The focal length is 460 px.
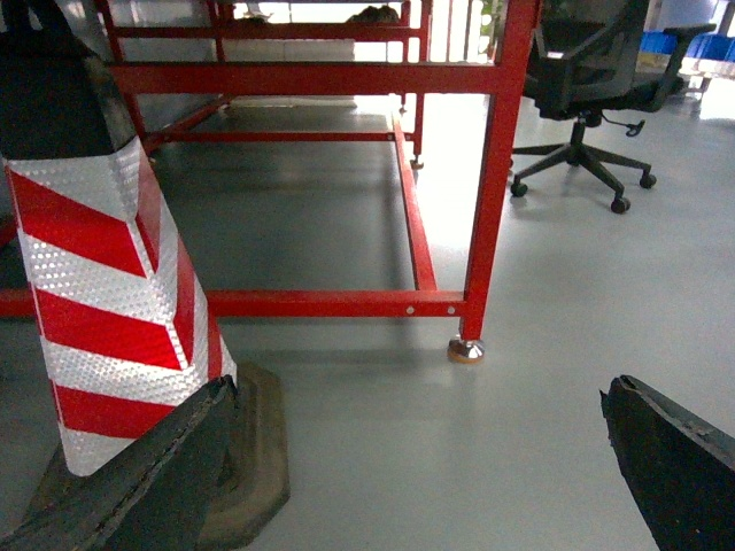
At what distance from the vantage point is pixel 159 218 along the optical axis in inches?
22.32

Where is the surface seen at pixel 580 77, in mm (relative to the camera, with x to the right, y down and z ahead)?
(662, -670, 1476)

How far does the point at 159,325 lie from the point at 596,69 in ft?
4.942

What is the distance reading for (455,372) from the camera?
0.935 metres

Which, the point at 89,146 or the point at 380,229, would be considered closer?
the point at 89,146

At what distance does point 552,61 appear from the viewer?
1.515m

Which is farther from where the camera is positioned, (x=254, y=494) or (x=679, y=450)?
(x=254, y=494)

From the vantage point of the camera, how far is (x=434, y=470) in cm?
74.7

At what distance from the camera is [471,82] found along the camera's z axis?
26.42 inches

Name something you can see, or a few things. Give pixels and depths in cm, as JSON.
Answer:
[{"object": "footed leg", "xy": [465, 348], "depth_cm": 95.3}, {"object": "office chair", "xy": [586, 69], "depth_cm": 145.8}]

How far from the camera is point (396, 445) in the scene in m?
0.784

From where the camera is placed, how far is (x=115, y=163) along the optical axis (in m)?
0.478

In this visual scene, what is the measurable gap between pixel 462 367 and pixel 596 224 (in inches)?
36.57

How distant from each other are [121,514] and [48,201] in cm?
51.9

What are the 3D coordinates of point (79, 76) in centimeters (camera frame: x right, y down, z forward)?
(-28.3, -20.1, 44.2)

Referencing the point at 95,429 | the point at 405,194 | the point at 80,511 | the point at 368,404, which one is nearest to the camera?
the point at 80,511

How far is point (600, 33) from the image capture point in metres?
1.403

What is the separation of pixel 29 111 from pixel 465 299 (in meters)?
0.711
